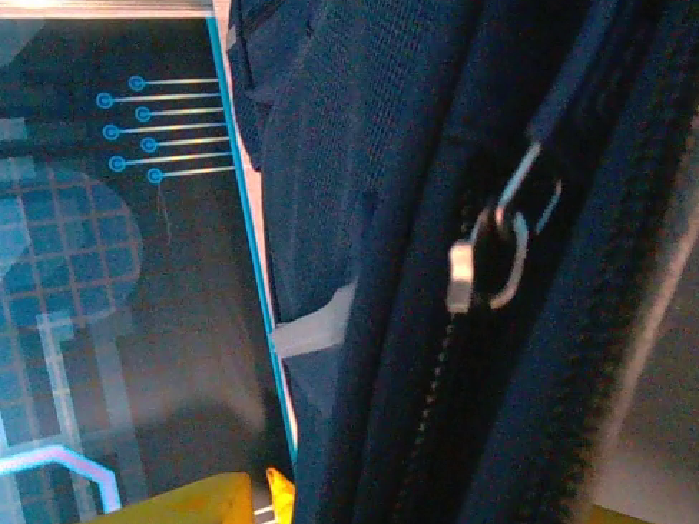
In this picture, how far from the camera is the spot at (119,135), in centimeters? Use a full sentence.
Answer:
Looking through the camera, the spot at (119,135) is about 65.9 centimeters away.
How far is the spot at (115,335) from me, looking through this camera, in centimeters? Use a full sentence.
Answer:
The spot at (115,335) appears at a camera distance of 64.1 centimeters.
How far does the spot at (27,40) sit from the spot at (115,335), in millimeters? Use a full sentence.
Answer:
The real-world distance between the spot at (115,335) and the spot at (27,40) is approximately 342 millimeters.
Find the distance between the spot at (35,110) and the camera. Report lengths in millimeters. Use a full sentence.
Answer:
Relative to the camera, the spot at (35,110) sits at a depth of 626 millimeters.
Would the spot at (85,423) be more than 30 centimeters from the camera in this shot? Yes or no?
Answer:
yes
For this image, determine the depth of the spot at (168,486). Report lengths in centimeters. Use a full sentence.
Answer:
From the lens, the spot at (168,486) is about 65.1 centimeters away.
